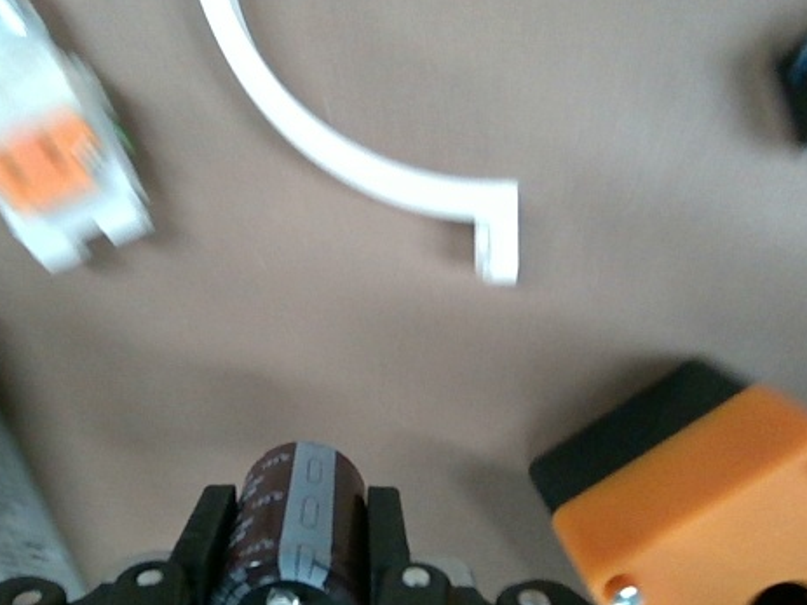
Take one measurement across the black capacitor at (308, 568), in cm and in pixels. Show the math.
Physical size ≈ 2.7 cm
Edges: (225, 568), (366, 568)
Size in the image = 366 - 225 = 141 px
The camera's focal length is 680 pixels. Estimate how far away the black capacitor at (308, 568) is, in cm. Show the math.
Depth = focal length * physical size / size in the image = 680 * 2.7 / 141 = 13.0 cm
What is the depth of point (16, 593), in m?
0.109
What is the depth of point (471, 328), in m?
0.217
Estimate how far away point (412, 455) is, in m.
0.226
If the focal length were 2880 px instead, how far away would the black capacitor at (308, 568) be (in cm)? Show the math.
Depth = focal length * physical size / size in the image = 2880 * 2.7 / 141 = 55.1 cm
